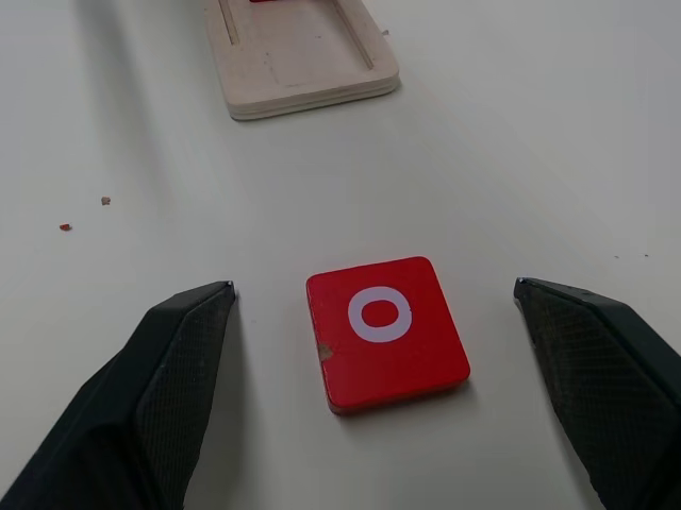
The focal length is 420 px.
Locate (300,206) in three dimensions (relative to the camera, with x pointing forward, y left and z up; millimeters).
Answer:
(122, 10, 14)

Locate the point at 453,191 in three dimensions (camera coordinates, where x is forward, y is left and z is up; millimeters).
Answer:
(126, -36, 19)

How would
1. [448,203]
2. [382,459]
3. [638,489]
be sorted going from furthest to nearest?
[448,203], [382,459], [638,489]

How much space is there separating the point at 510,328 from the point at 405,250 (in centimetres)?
3.3

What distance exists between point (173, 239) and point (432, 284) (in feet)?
0.230

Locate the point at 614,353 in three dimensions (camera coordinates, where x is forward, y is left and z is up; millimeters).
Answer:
(67, -45, -16)

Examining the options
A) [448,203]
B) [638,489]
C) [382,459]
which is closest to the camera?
[638,489]

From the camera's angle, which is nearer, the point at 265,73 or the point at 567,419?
the point at 567,419

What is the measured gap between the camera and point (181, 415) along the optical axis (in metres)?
0.069

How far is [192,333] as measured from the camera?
0.242ft

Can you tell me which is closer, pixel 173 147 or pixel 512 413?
pixel 512 413

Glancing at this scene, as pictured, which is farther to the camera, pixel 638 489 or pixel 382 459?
pixel 382 459

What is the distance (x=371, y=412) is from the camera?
0.092 m

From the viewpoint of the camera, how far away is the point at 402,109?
0.480 ft

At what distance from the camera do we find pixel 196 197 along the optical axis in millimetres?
124

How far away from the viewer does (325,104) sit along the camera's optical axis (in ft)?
0.476

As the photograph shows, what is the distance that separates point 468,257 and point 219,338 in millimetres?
67

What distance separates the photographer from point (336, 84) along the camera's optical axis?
14.3 centimetres

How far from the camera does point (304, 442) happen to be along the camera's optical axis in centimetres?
8.9

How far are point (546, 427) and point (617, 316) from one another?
33 millimetres

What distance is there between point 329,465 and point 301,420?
0.036ft

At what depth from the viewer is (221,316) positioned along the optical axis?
0.089 m

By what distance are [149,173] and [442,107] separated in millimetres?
100
